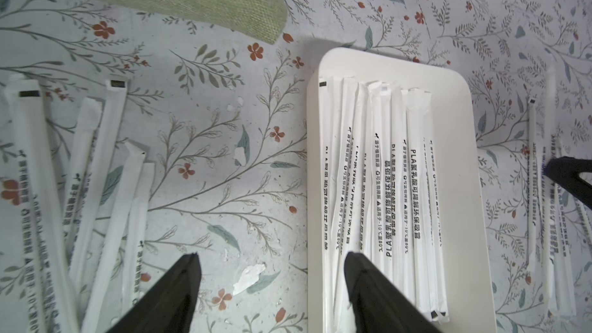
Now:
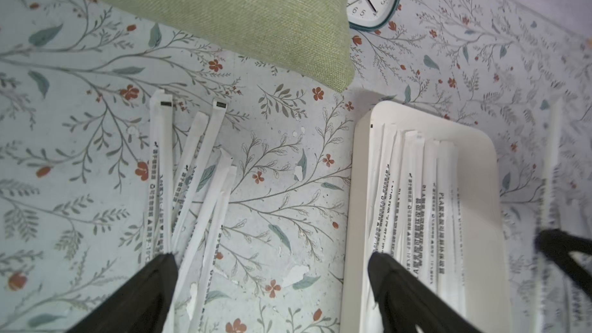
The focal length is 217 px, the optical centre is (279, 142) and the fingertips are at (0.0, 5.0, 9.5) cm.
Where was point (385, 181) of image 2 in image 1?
[347, 147]
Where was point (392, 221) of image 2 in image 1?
[359, 192]
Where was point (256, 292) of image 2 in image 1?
[200, 308]
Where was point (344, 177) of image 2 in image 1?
[299, 151]
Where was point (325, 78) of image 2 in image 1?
[247, 26]
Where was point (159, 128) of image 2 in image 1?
[23, 130]
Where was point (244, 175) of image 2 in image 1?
[167, 171]
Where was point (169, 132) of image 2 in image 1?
[41, 134]
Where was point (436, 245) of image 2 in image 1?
[409, 209]
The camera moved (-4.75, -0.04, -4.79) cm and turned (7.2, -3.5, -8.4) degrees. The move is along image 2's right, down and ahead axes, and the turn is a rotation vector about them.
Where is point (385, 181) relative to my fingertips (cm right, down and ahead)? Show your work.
Match in image 1: (347, 147)
Lens distortion: small
Corrected for the turn = (347, 147) rotated by (-7.2, 3.5, 8.4) degrees = (359, 186)
Shift in x = 359 − 385 = -26 px
Pixels from centre = 359 − 279 = 80 px
Depth = (focal length × move right − pixels from centre × move ahead) / shift = (217 × (-4.75) − 80 × (-4.79)) / (-26) = (-1030.75 − (-383.2)) / (-26) = -647.55 / (-26) = 24.9 cm
Right of the camera ≈ 12.3 cm
Down from the camera ≈ 4.2 cm
Offset = (right, down, depth) − fingertips = (12.3, 4.2, 24.9) − (0.0, 5.0, 9.5) = (12.3, -0.8, 15.4) cm
If I closed now, would that point be between the fingertips? no
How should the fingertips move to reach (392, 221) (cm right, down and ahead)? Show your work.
Match in image 1: (359, 192)
Lens distortion: small
Corrected for the turn = (359, 192) rotated by (-7.2, 3.5, 8.4) degrees = (367, 236)
Shift in x = 367 − 392 = -25 px
Pixels from centre = 367 − 279 = 88 px
Depth = (focal length × move right − pixels from centre × move ahead) / shift = (217 × (-4.75) − 88 × (-4.79)) / (-25) = (-1030.75 − (-421.52)) / (-25) = -609.23 / (-25) = 24.4 cm
Right of the camera ≈ 12.9 cm
Down from the camera ≈ 8.3 cm
Offset = (right, down, depth) − fingertips = (12.9, 8.3, 24.4) − (0.0, 5.0, 9.5) = (12.9, 3.3, 14.9) cm
If I closed now, would that point be between the fingertips? no
